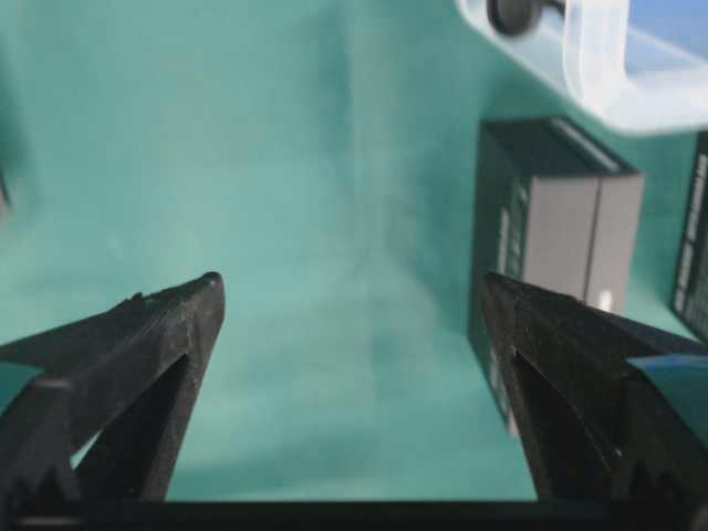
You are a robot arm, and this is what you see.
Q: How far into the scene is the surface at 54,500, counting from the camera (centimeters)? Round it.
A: 9 centimeters
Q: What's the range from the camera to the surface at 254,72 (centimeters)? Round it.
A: 36 centimeters
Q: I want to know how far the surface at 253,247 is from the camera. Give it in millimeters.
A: 402 millimeters
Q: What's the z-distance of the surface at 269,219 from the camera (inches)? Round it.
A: 16 inches
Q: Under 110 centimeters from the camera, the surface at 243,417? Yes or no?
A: yes
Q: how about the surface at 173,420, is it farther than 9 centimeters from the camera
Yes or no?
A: yes
